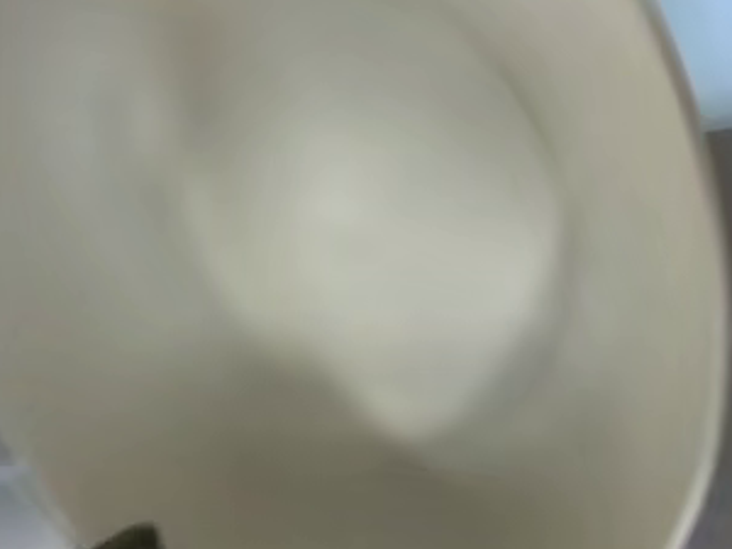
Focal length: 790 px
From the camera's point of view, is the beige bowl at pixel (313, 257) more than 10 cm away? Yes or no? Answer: yes
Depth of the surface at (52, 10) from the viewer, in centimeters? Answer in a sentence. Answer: The surface at (52, 10) appears at a camera distance of 19.6 cm.
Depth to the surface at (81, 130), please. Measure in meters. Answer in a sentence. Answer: The surface at (81, 130) appears at a camera distance of 0.217 m.
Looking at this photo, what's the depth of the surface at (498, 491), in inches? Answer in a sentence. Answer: The surface at (498, 491) has a depth from the camera of 7.0 in.
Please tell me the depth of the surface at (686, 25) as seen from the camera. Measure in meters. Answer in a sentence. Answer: The estimated depth of the surface at (686, 25) from the camera is 0.152 m.
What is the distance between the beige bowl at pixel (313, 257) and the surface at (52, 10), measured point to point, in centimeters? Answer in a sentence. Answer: The distance separating the beige bowl at pixel (313, 257) and the surface at (52, 10) is roughly 8.2 cm.
